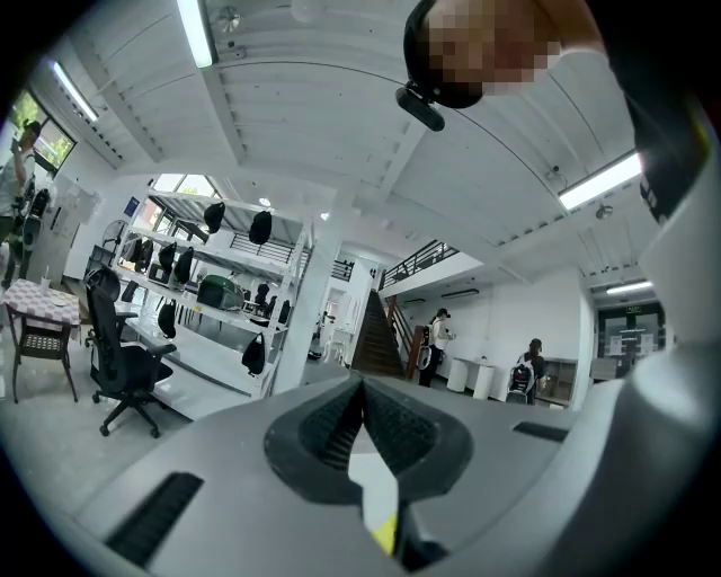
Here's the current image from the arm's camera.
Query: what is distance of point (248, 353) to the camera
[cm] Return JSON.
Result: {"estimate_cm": 92.7}
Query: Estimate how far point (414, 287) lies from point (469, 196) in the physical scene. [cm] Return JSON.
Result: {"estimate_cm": 295.4}
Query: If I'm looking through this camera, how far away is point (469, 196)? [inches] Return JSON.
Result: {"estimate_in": 63.1}
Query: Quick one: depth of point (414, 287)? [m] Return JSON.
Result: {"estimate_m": 4.377}
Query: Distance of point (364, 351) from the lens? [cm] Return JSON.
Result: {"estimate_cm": 389.6}
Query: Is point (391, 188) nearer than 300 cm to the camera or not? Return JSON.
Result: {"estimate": true}
